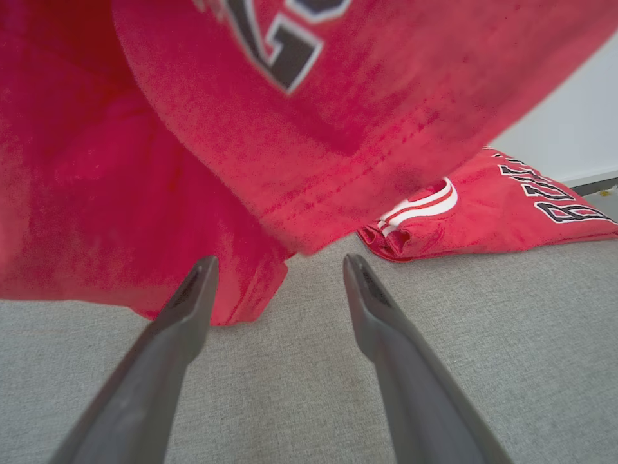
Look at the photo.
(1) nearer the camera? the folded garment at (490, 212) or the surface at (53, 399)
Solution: Pretty sure it's the surface at (53, 399).
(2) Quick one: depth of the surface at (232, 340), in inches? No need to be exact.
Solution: Somewhere near 8 inches.
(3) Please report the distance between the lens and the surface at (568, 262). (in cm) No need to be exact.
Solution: Approximately 24 centimeters.
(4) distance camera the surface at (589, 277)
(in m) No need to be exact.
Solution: Roughly 0.23 meters from the viewpoint.
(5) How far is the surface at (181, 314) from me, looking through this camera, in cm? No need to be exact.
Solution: The surface at (181, 314) sits about 8 centimeters away.
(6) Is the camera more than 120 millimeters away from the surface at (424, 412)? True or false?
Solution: False
